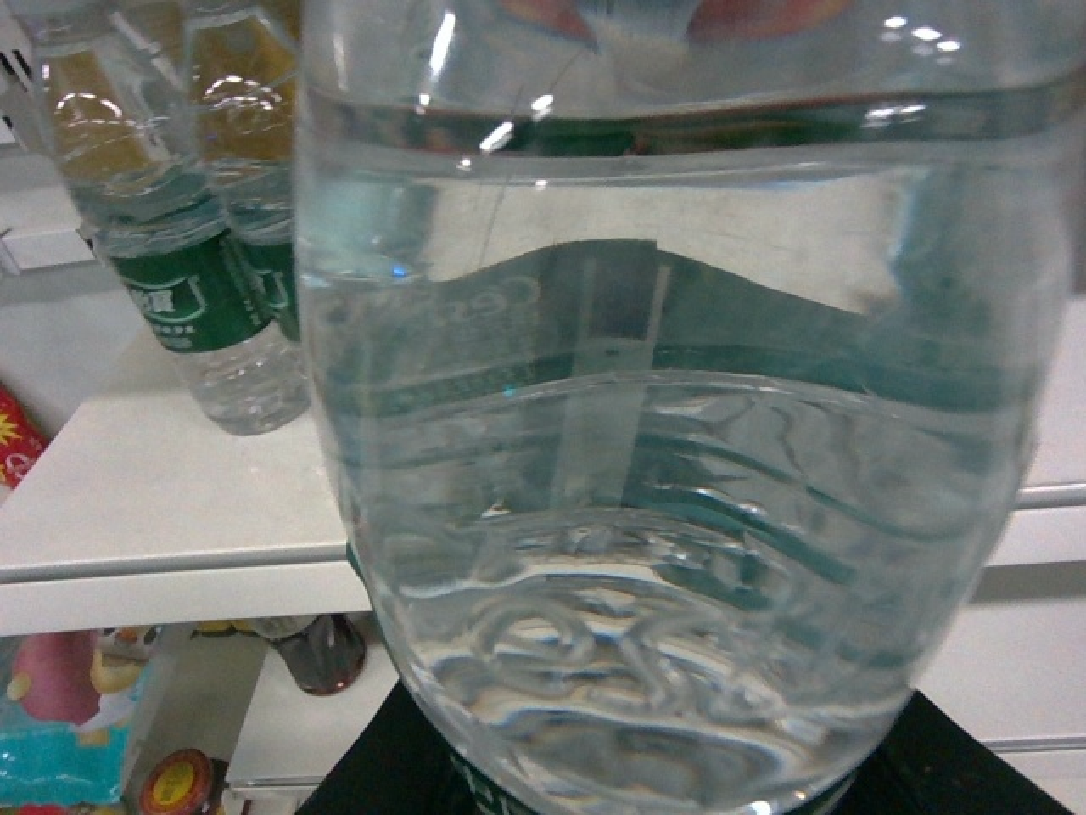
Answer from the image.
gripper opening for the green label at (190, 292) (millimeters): 51
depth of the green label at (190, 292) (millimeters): 319
